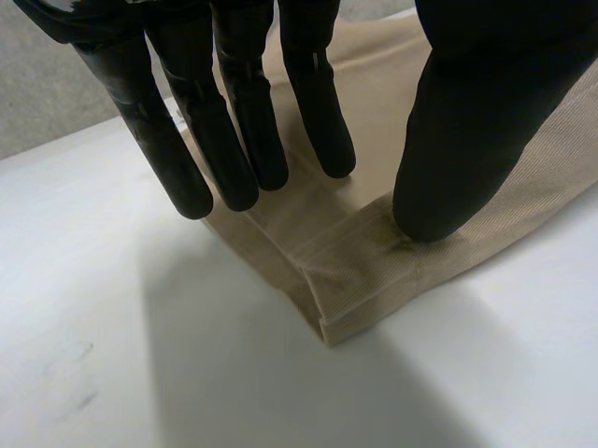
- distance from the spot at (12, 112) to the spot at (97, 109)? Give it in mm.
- Close to 115 mm.
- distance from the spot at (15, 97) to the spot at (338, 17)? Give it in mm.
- Close to 561 mm.
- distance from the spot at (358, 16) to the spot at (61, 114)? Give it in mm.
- Close to 561 mm.
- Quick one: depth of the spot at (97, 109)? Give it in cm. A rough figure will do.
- It's roughly 59 cm from the lens.
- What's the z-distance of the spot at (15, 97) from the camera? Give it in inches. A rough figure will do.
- About 21 in from the camera.
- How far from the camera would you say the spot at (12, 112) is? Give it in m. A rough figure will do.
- The depth is 0.55 m.
